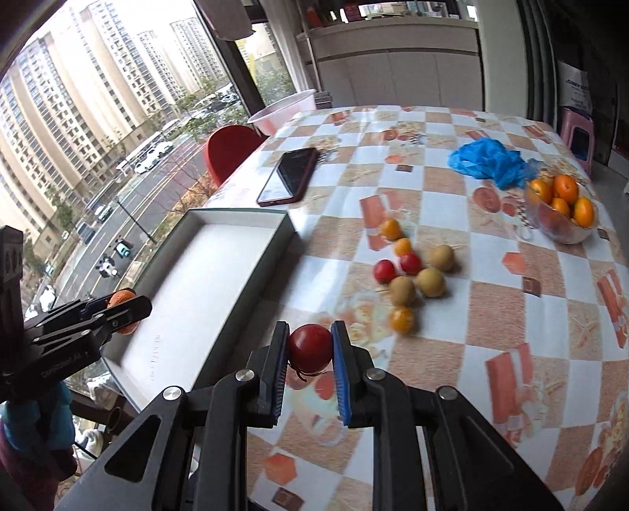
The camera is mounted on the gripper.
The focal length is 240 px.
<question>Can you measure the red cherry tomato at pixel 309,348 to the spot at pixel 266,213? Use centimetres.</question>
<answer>approximately 23.7 cm</answer>
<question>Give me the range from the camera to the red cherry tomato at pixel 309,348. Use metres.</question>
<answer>approximately 0.101 m</answer>
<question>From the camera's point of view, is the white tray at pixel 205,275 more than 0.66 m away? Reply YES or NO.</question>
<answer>NO</answer>
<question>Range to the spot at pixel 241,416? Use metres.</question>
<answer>approximately 0.058 m</answer>
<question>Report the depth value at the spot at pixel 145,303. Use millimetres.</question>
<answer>approximately 141 mm</answer>
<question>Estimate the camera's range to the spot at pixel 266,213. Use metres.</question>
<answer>approximately 0.305 m</answer>
